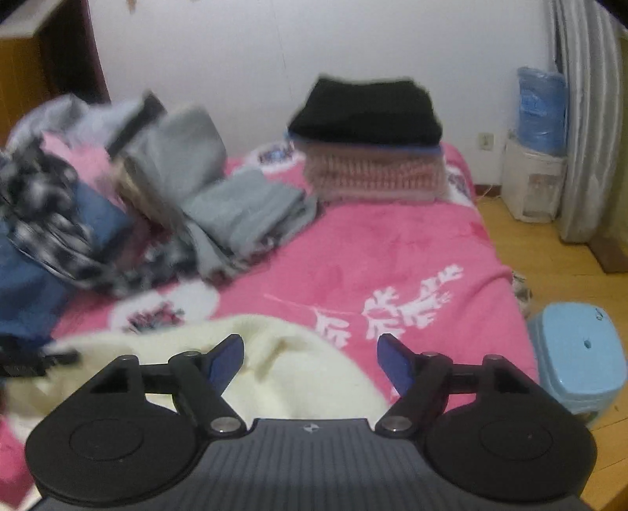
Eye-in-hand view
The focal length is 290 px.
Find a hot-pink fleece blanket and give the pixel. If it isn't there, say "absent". <393, 244>
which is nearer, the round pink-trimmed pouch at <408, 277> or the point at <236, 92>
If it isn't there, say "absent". absent
